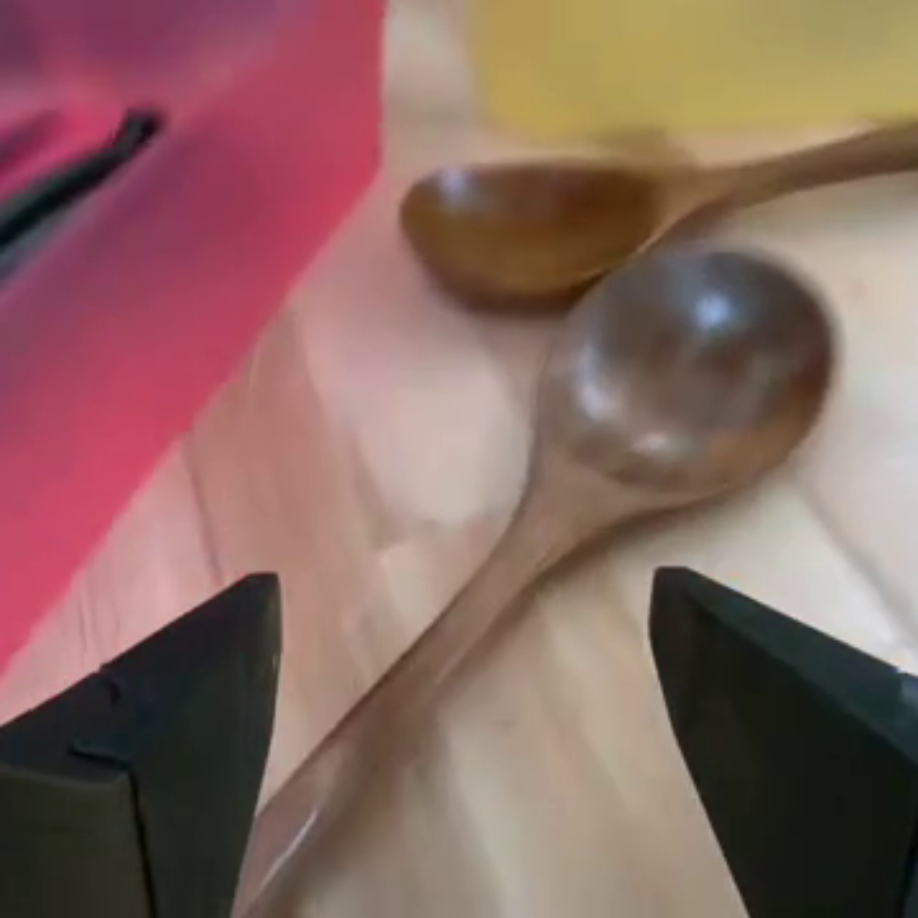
Q1. If this photo were flipped vertically, would the dark wooden spoon at 689,365 appear on the right or left side of the gripper?
A1. right

Q2. Suppose the image is mirrored across its horizontal midline. Is the dark wooden spoon at 689,365 then right or left of centre?
A2. right

